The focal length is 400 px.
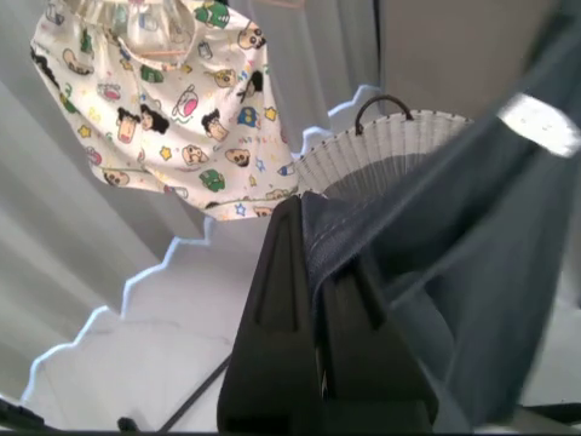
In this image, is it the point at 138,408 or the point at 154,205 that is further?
the point at 154,205

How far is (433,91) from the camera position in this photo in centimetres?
162.1

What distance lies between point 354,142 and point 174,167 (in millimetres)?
555

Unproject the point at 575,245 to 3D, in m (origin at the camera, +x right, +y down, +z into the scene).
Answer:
(0.820, 0.079, 1.175)

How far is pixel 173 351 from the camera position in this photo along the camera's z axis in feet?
4.11

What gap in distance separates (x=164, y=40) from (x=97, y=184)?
2.598 ft

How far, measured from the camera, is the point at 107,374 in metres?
1.25

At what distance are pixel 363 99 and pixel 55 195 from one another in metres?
1.43

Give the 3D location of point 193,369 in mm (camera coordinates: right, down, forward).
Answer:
(-302, 470, 1195)

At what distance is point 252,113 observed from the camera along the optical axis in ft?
2.17

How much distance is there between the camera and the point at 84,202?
4.023 ft

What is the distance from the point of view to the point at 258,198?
2.560 ft

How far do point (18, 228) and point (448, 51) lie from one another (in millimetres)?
1575

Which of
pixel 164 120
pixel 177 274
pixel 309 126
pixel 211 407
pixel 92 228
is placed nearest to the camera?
pixel 164 120

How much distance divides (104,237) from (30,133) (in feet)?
1.40

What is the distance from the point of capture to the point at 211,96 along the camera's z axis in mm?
629

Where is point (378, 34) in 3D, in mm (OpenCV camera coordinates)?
(387, -815, 1774)

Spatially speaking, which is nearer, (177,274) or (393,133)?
(393,133)

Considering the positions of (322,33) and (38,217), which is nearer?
(38,217)

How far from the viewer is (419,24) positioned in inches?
59.33

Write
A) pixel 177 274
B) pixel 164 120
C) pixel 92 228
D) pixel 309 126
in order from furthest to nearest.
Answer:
pixel 309 126
pixel 177 274
pixel 92 228
pixel 164 120

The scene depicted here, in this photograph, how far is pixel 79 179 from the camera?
3.887 feet

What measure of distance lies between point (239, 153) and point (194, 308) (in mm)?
792
